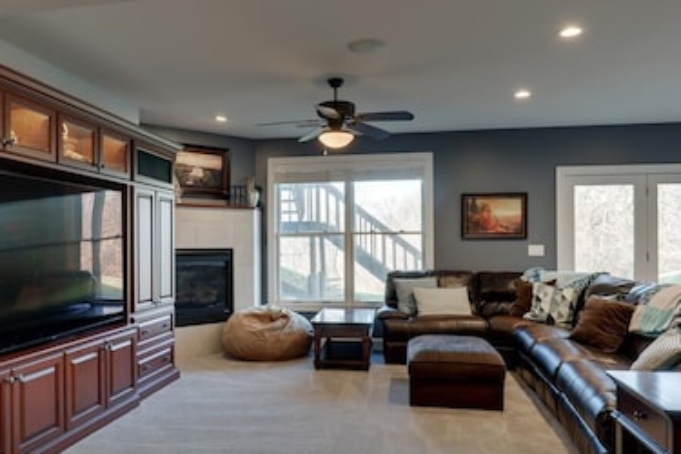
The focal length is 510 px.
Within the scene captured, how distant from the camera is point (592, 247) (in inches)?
254

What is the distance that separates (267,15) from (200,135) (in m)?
3.40

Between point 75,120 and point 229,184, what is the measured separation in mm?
3242

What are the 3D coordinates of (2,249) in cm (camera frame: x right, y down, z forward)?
(-182, 12, 257)

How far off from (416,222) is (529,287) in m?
1.59

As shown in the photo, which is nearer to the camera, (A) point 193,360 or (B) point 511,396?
(B) point 511,396

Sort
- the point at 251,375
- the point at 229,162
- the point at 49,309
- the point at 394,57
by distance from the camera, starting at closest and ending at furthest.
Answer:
1. the point at 49,309
2. the point at 394,57
3. the point at 251,375
4. the point at 229,162

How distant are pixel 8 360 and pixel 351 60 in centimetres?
300

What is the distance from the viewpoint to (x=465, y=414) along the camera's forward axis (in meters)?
3.74

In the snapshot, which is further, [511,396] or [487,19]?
[511,396]

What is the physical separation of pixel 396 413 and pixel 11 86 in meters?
3.24

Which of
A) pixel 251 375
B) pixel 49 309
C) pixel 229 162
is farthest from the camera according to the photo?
pixel 229 162

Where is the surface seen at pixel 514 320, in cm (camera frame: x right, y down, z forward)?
(177, 97, 543)

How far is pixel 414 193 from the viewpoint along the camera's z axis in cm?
667

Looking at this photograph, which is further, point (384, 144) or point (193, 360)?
point (384, 144)

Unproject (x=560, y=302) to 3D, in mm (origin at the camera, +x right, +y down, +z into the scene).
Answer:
(2139, 751, 5229)

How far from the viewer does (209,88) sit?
441 cm

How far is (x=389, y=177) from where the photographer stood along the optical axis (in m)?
6.69

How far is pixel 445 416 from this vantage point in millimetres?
3679

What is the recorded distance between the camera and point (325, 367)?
5.01m

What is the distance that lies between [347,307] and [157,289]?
2796mm

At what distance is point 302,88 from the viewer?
449 centimetres

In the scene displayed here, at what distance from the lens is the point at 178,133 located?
19.5 ft
